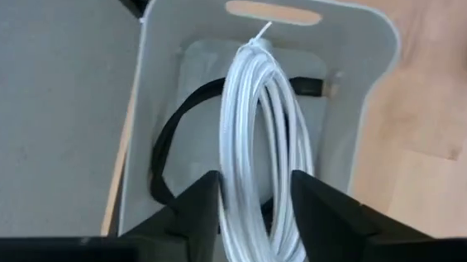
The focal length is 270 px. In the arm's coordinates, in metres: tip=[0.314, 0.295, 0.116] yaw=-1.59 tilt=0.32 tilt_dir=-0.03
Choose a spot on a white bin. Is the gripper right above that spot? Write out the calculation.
White bin: pixel (345, 47)
Where the gripper would land: (253, 179)
Offset right in the picture: about 0.070 m
Offset up in the picture: about 0.075 m
Picture right, in the arm's axes = (cos(yaw), sin(yaw)) = (cos(-1.59), sin(-1.59)) = (-0.019, -1.000)
Picture up, in the arm's axes = (-sin(yaw), cos(yaw)) = (1.000, -0.019)
Move = offset right * picture right + offset up * picture up = 0.070 * (-0.019, -1.000) + 0.075 * (1.000, -0.019) = (0.074, -0.071) m
Goal = tip + move = (0.314, 0.295) + (0.074, -0.071) = (0.388, 0.224) m
Length of the move = sqrt(0.074^2 + (-0.071)^2) = 0.103 m
Lined up (within 0.02 m)? 0.103 >= 0.02, so no
